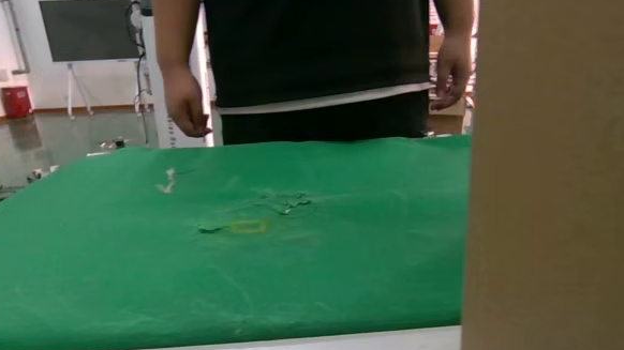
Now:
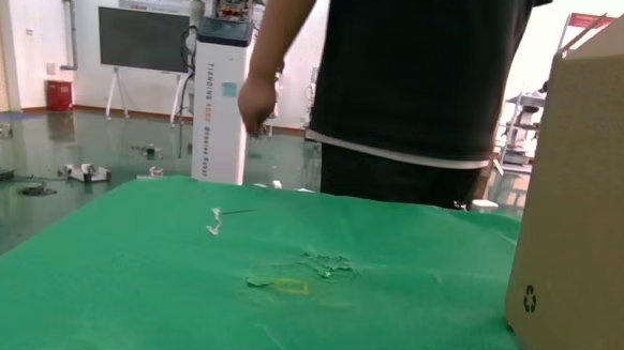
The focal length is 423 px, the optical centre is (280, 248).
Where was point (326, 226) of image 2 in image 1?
[286, 169]
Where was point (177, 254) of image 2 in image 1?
[125, 215]
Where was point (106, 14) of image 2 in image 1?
[48, 8]
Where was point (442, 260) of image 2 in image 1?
[408, 181]
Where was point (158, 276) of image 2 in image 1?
[102, 238]
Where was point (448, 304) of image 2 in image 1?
[415, 219]
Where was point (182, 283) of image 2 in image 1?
[128, 240]
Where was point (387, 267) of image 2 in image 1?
[350, 195]
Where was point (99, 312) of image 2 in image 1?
[33, 279]
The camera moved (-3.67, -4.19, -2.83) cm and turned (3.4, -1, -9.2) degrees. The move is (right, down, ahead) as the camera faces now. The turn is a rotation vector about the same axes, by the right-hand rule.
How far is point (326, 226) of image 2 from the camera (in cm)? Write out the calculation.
In image 1: (286, 169)
Lens distortion: small
Without the rotation = (286, 169) rotated by (-3.4, 1, 9.2) degrees = (304, 197)
Disparity in y = 197 - 226 = -29 px
Pixels from centre = 197 - 248 = -51 px
Depth = (focal length * move down - pixels from centre * move ahead) / disparity = (423 * (-4.19) - (-51) * (-2.83)) / (-29) = (-1772.37 - 144.33) / (-29) = -1916.7 / (-29) = 66.1 cm
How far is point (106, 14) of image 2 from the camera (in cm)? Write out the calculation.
In image 1: (48, 8)
Lens distortion: small
Without the rotation = (48, 8) rotated by (-3.4, 1, 9.2) degrees = (102, 10)
Disparity in x = 102 - 106 = -4 px, too small to triangulate
Depth by eye: about 547.9 cm
